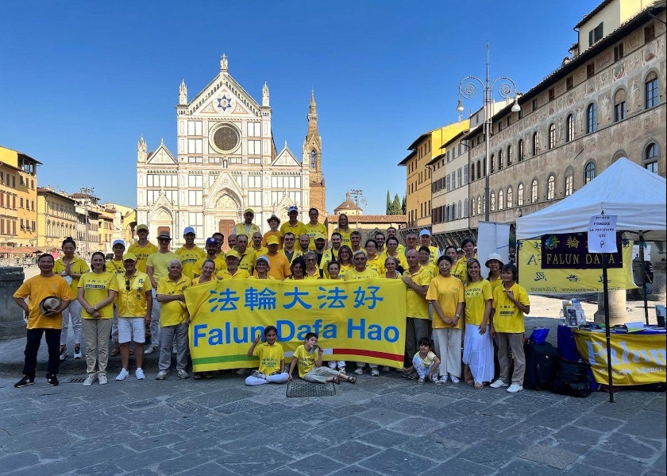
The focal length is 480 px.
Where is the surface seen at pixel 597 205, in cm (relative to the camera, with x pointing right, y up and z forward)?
(330, 41, 597)

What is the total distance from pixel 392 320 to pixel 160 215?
203ft

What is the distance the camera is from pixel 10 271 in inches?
398

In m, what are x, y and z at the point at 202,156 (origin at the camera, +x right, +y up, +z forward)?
(-18.02, 11.28, 65.94)

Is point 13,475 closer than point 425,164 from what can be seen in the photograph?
Yes

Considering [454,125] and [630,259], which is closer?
[630,259]

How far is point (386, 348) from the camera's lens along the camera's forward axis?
7.11m

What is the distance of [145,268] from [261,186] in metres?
58.3

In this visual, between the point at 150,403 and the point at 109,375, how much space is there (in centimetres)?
191

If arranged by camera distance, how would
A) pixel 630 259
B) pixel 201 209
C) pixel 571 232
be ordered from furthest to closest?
pixel 201 209 → pixel 630 259 → pixel 571 232

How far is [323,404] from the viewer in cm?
575

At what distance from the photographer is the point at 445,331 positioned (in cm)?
684

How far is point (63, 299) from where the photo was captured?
276 inches

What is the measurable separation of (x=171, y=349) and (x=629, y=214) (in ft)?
21.5

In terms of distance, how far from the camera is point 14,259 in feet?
166

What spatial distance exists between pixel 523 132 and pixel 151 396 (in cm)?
3144

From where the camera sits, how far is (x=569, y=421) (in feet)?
16.6

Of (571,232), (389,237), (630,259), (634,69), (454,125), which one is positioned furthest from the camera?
(454,125)

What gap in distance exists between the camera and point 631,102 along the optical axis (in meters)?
21.1

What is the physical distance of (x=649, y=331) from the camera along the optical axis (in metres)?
6.30

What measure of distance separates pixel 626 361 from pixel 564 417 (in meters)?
1.69

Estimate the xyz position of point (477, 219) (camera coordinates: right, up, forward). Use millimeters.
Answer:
(12136, 1538, 40250)

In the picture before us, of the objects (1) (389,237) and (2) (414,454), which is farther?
(1) (389,237)
